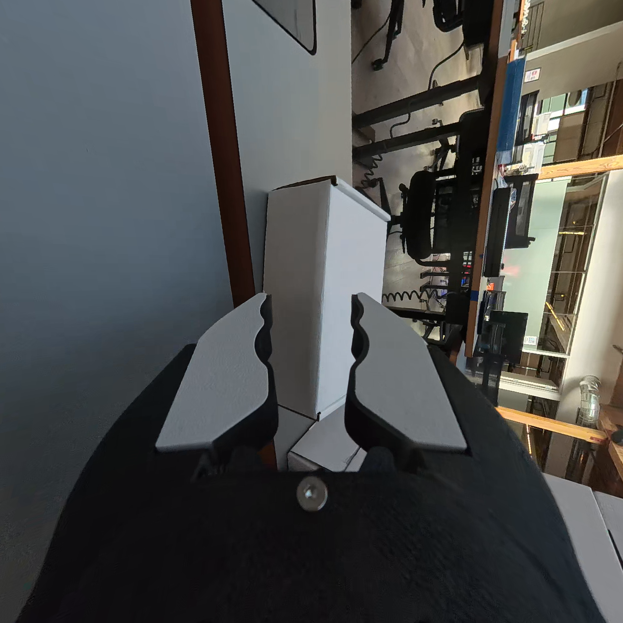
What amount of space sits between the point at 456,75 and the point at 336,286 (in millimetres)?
5528

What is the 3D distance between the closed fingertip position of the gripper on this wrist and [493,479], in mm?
106

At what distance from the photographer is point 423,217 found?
159.4cm

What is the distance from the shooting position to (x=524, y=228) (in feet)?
5.407

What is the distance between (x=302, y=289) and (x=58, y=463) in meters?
0.139

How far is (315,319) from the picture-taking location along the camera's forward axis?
16.4 cm

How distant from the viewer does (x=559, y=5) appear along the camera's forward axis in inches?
187.84

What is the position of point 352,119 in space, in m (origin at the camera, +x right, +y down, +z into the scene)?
(0.258, -1.198, 1.632)

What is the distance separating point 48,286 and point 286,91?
0.630 ft

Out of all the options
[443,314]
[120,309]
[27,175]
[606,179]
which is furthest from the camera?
[606,179]

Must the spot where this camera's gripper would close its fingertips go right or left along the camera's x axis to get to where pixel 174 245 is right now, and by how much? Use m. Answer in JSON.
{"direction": "left", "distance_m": 0.072}

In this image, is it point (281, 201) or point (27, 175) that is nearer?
point (27, 175)

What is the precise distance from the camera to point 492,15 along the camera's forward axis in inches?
38.93

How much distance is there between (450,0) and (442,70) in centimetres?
247.4

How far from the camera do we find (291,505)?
0.158 ft

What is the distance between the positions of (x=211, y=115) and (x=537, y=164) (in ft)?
19.251

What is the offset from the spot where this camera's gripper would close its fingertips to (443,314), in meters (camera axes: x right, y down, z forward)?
(0.814, 0.027, 1.469)

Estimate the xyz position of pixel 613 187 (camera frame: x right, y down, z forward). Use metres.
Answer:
(5.592, -2.296, 4.836)

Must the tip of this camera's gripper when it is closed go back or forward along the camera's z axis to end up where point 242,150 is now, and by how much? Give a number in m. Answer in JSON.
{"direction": "forward", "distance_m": 0.019}

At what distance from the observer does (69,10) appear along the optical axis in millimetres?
95

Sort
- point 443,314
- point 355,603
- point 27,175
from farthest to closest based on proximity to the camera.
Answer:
1. point 443,314
2. point 27,175
3. point 355,603

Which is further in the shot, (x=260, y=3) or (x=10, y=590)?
(x=260, y=3)

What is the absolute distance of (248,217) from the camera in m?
0.173

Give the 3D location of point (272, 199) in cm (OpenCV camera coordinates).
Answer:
(-2.7, -7.8, 18.2)

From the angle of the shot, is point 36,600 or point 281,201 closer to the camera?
point 36,600

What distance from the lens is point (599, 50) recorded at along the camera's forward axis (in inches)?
186.21
